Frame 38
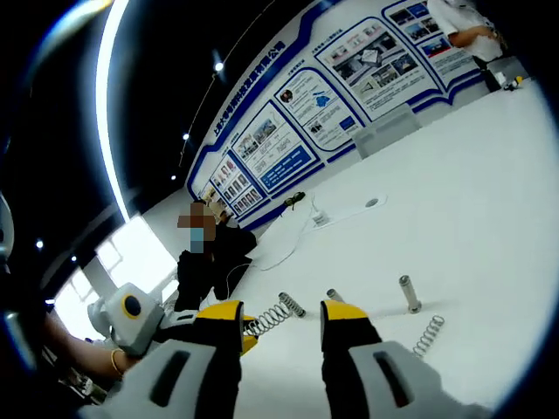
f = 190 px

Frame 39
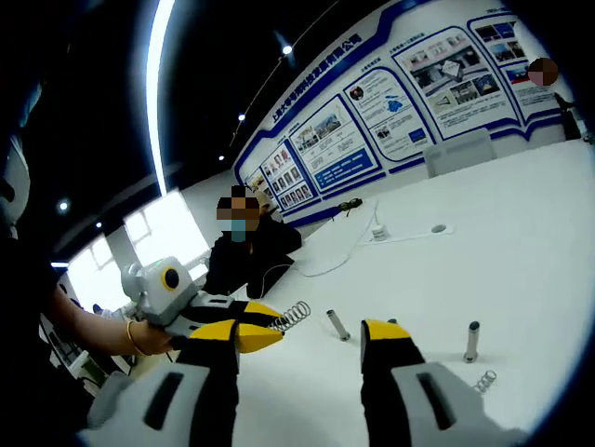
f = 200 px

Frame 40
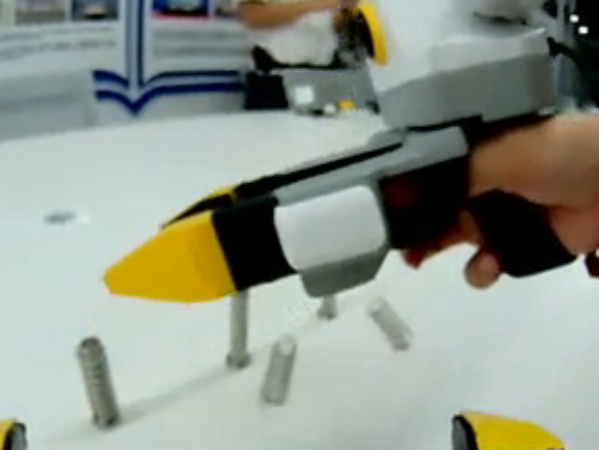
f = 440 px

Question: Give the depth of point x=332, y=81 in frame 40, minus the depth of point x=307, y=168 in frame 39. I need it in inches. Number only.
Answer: -53.3

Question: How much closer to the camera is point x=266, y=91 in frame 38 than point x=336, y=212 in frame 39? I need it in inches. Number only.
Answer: 40.6

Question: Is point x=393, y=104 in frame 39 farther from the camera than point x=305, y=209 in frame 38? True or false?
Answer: True.

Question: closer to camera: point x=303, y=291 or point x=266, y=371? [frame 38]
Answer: point x=266, y=371

